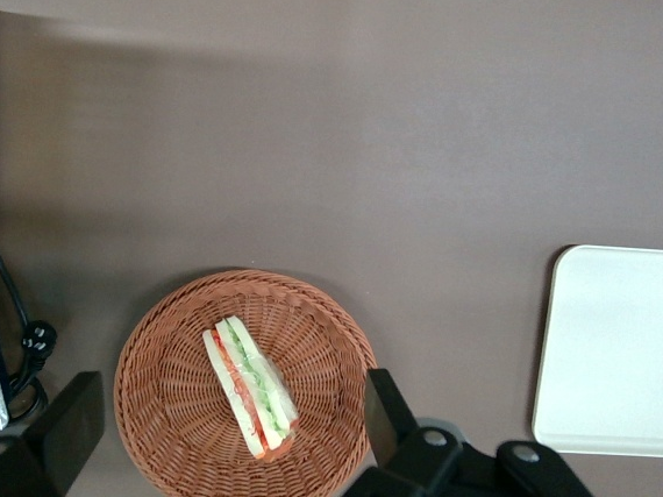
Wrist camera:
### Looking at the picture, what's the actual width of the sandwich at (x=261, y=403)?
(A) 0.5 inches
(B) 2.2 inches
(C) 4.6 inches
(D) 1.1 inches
B

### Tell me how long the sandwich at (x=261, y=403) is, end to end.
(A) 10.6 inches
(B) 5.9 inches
B

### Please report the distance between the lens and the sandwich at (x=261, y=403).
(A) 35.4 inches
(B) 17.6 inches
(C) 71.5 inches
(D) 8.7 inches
B

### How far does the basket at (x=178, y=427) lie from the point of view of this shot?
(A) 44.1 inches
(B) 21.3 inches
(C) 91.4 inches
B

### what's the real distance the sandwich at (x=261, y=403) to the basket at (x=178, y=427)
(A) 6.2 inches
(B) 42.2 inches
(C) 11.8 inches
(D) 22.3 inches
A

